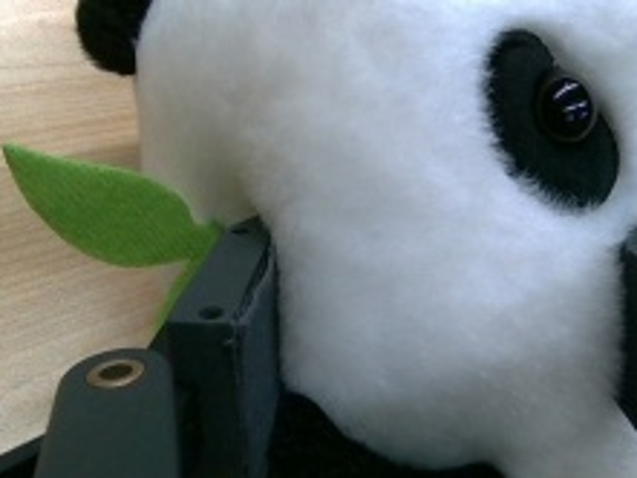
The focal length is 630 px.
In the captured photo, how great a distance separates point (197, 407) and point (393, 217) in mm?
41

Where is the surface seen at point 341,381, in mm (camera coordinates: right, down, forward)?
(4, 21, 90)

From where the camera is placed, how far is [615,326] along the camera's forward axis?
0.09 meters

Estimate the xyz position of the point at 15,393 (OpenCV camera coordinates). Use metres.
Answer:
(-0.061, 0.032, 0.133)

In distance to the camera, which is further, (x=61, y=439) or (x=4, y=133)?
(x=4, y=133)

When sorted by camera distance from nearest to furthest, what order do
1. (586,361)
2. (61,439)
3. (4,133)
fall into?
(61,439) < (586,361) < (4,133)

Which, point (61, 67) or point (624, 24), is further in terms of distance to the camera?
point (61, 67)

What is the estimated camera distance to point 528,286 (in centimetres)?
8.9

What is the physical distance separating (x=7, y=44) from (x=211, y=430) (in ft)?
0.49

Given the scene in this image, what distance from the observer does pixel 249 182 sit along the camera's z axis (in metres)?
0.10

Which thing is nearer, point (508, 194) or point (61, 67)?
point (508, 194)

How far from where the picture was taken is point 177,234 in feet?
0.41

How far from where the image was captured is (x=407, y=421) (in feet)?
0.33

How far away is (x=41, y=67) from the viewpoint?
7.11 inches

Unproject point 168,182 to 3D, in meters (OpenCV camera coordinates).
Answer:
(-0.028, -0.011, 0.123)

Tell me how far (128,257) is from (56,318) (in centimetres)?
2.5

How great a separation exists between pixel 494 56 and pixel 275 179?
0.04 metres

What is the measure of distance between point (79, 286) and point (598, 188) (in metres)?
0.12

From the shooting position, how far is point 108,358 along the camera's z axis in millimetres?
75

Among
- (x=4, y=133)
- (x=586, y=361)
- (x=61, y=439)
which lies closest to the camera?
(x=61, y=439)

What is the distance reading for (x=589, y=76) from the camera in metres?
0.10

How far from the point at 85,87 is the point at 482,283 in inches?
5.30

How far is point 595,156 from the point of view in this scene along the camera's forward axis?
0.297 ft
